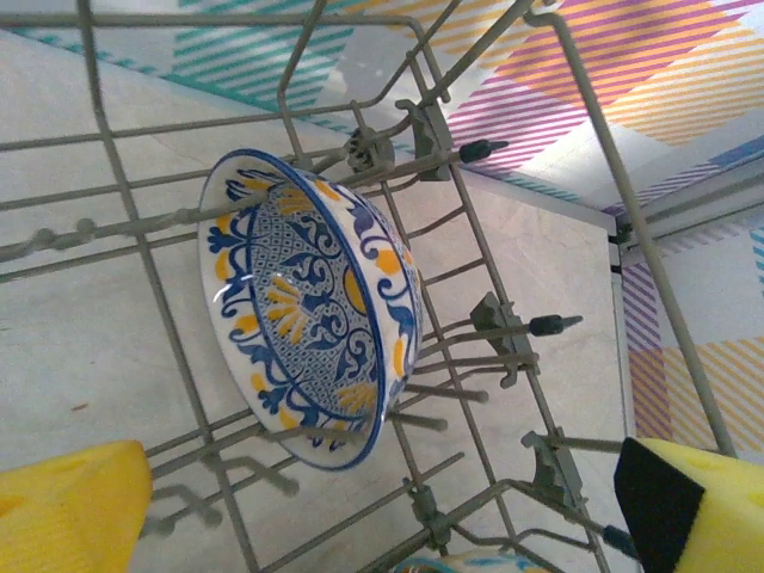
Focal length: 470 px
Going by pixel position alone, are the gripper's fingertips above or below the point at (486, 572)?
above

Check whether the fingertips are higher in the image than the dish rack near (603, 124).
no

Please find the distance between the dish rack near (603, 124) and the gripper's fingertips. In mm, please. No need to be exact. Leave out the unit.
148

